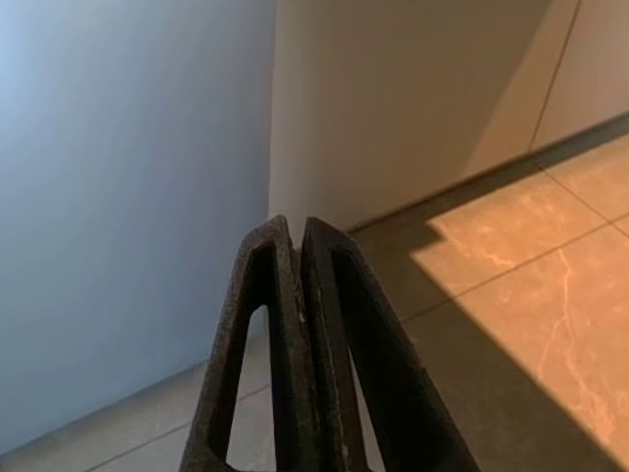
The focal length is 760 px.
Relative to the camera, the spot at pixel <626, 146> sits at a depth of 1.6 meters.
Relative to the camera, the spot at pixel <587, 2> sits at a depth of 1.3 meters.
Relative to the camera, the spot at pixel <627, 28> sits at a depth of 1.4 meters.
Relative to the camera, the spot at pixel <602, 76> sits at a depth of 1.5 meters.
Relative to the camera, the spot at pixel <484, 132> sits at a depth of 1.4 meters.
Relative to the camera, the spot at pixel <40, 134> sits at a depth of 0.8 meters.
